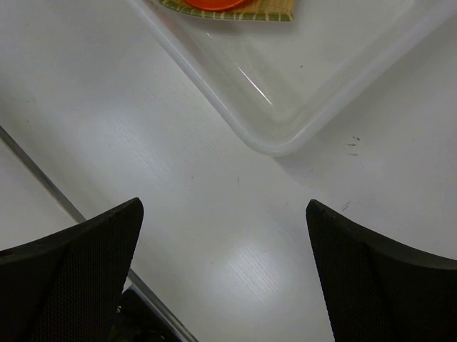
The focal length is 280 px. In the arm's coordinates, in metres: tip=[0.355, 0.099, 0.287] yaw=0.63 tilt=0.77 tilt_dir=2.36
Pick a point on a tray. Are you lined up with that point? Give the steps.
Tray: pixel (276, 78)
Going straight down, the gripper lands at: (260, 162)
Error right in the image: about 0.021 m
Error up in the image: about 0.119 m
Image right, in the arm's axes = (cos(yaw), sin(yaw)) = (cos(0.63), sin(0.63)) = (0.808, 0.589)
Image up, in the arm's axes = (-sin(yaw), cos(yaw)) = (-0.589, 0.808)
Move = error right * image right + error up * image up = 0.021 * (0.808, 0.589) + 0.119 * (-0.589, 0.808) = (-0.053, 0.109) m
Goal = tip + move = (0.355, 0.099) + (-0.053, 0.109) = (0.302, 0.208) m
Distance to move = sqrt((-0.053)^2 + 0.109^2) = 0.121 m
Lined up (within 0.02 m)? 0.121 >= 0.02, so no
